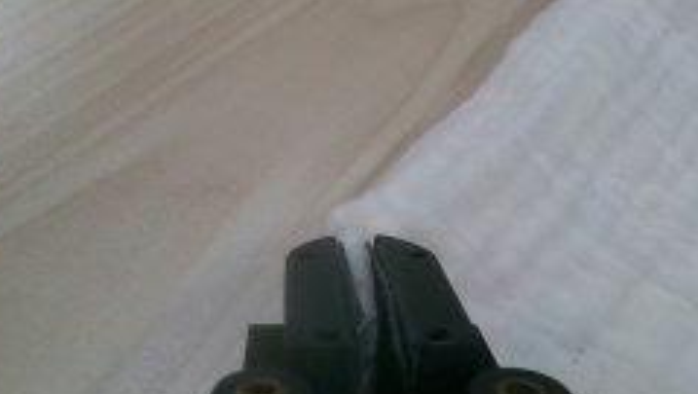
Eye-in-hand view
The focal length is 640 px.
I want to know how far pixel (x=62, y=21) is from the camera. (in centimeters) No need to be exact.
Close to 14 cm.
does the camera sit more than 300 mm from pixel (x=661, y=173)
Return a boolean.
false
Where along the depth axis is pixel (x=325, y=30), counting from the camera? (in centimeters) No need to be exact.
Pixel (x=325, y=30) sits about 16 cm away.
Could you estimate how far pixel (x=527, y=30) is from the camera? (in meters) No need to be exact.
Depth: 0.17 m.
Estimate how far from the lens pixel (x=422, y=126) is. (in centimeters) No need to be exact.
Pixel (x=422, y=126) sits about 15 cm away.
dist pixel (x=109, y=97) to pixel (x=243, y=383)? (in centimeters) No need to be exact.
Best guess: 9 cm.
